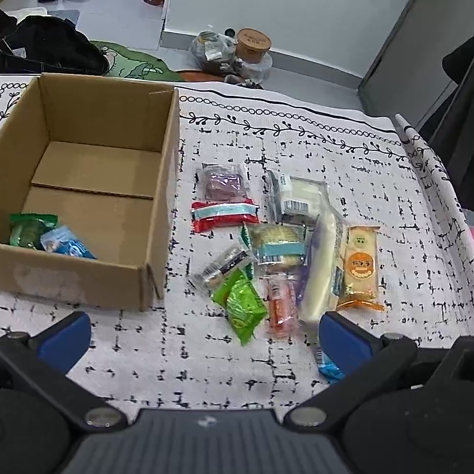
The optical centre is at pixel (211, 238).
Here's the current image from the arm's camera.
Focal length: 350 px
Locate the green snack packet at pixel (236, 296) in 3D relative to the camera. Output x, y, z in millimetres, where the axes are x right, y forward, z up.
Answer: (25, 299, -56)
